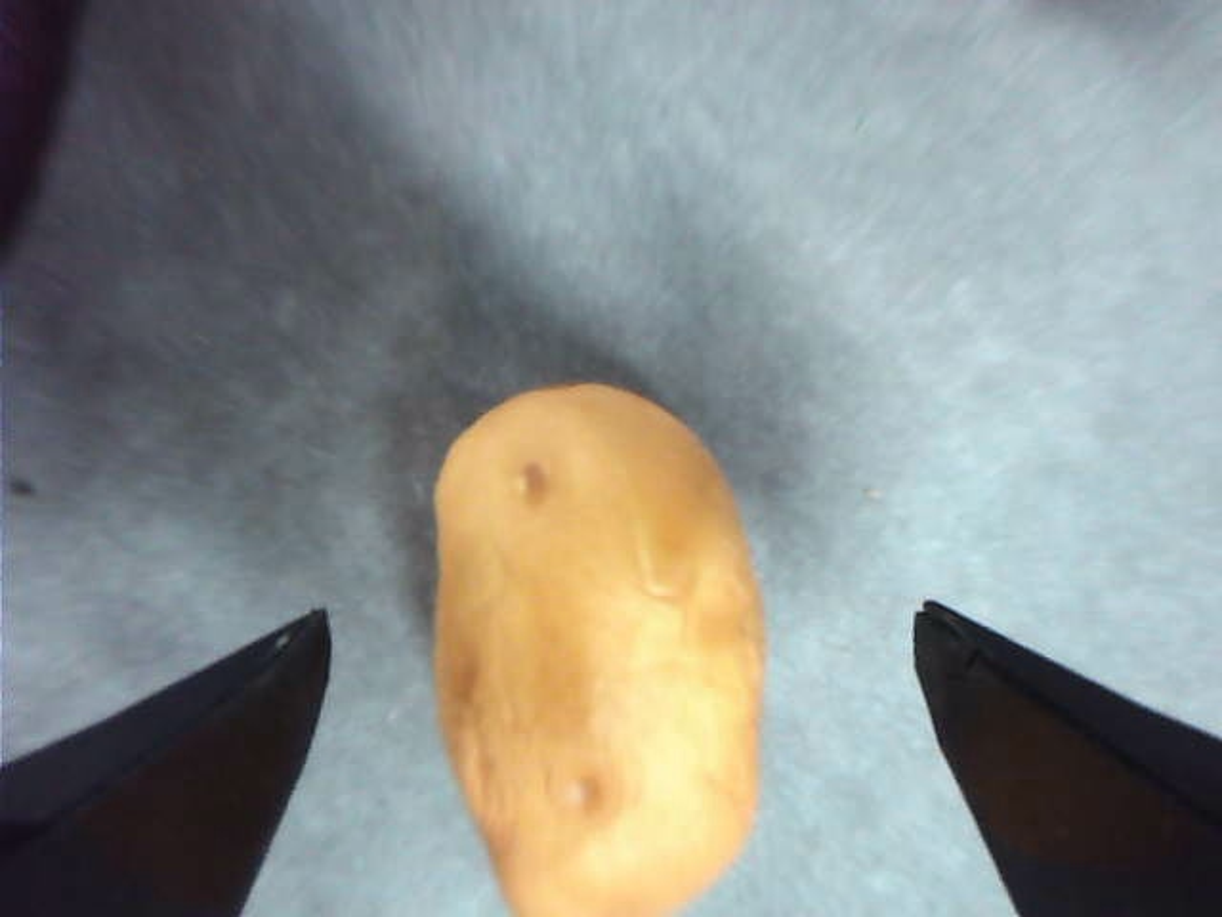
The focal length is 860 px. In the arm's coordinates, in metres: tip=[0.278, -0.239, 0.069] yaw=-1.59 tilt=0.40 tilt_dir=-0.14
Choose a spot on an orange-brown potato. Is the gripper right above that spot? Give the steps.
Orange-brown potato: pixel (596, 640)
Where the gripper would land: (624, 634)
Offset right in the image ≈ -0.004 m
Offset up in the image ≈ 0.000 m
Image right, in the arm's axes = (cos(yaw), sin(yaw)) = (cos(-1.59), sin(-1.59)) = (-0.019, -1.000)
Image up, in the arm's axes = (-sin(yaw), cos(yaw)) = (1.000, -0.019)
Move = offset right · image right + offset up · image up = -0.004 · (-0.019, -1.000) + 0.000 · (1.000, -0.019) = (0.000, 0.004) m
New position = tip + move = (0.278, -0.239) + (0.000, 0.004) = (0.278, -0.235) m
Length of the move = √(0.000² + 0.004²) = 0.004 m
Lined up (within 0.02 m)? 0.004 < 0.02, so yes
